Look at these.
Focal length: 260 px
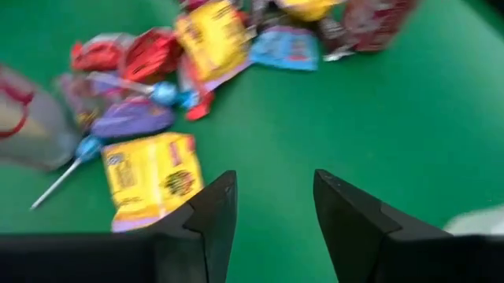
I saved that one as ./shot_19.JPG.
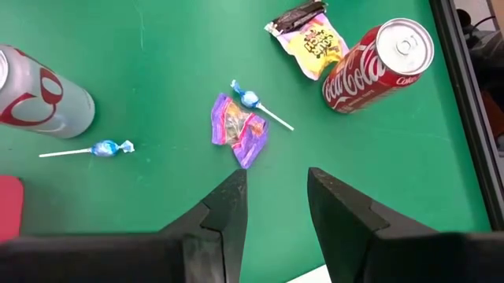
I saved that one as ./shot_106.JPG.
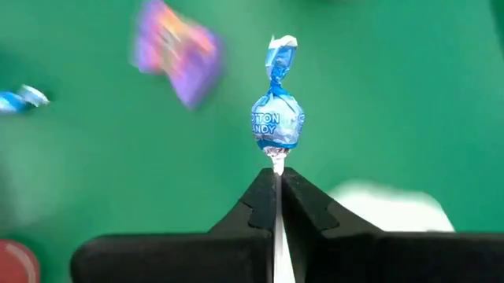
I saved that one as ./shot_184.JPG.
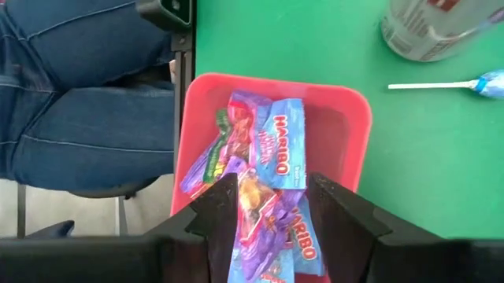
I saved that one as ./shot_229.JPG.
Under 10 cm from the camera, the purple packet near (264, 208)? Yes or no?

No

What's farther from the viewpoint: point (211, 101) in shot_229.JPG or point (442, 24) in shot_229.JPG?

point (211, 101) in shot_229.JPG

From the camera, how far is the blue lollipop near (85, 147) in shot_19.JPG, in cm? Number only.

22.5

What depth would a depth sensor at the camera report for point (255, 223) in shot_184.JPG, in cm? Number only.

6.2

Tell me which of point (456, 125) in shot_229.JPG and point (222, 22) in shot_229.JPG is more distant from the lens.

point (222, 22) in shot_229.JPG

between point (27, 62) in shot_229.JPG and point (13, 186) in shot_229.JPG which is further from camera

point (13, 186) in shot_229.JPG

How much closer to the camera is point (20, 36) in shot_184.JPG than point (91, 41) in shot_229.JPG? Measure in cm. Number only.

23.3

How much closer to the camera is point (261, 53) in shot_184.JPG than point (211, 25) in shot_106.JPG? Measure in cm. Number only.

10.8

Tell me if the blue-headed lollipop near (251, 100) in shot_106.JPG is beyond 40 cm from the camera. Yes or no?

No

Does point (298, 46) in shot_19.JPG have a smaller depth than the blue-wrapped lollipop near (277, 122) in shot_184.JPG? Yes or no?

No

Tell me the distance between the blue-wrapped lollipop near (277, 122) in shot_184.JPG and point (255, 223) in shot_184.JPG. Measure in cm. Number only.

3.7

